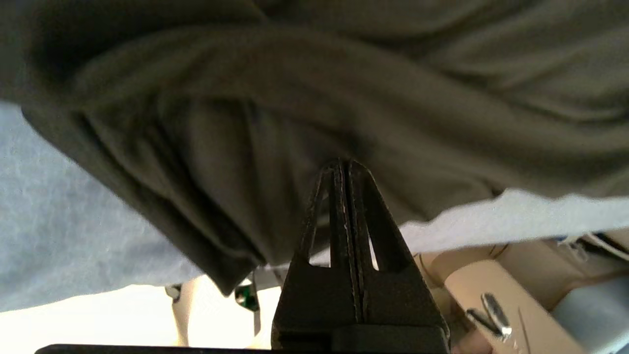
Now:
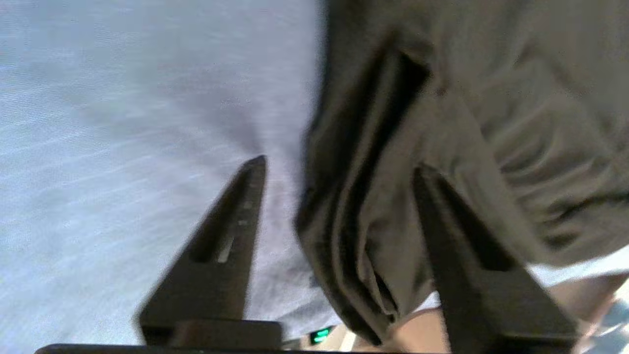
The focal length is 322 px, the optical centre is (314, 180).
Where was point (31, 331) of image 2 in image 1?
out of view
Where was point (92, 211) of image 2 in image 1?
out of view
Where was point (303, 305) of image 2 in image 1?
[144, 244]
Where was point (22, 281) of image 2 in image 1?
out of view
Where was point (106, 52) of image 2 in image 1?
out of view
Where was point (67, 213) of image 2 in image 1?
out of view
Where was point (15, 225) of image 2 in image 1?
out of view
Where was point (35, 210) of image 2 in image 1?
out of view
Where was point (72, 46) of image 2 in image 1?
out of view
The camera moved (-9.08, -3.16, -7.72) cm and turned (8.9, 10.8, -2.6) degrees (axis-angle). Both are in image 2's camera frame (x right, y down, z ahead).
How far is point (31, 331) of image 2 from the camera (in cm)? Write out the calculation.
In image 1: out of view, so can't triangulate
Estimated depth: about 13.6 cm
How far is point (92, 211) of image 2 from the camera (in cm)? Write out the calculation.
In image 1: out of view, so can't triangulate
Estimated depth: about 11.9 cm
